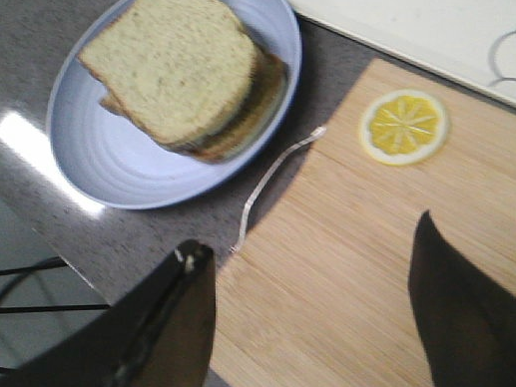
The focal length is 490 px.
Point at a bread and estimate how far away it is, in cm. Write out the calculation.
Position in the image: (177, 62)
Endpoints: (125, 116), (232, 12)
Size in pixels = √((232 - 125)² + (116 - 12)²) = 149 px
Physical size ≈ 10.9 cm
Distance from the camera = focal length · physical size / size in pixels = 490 · 10.9 / 149 = 35.8 cm
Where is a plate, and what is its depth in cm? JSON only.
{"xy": [104, 155], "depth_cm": 41.9}
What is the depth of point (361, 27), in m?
0.394
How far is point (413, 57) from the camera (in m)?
0.355
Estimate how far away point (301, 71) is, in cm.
39.9
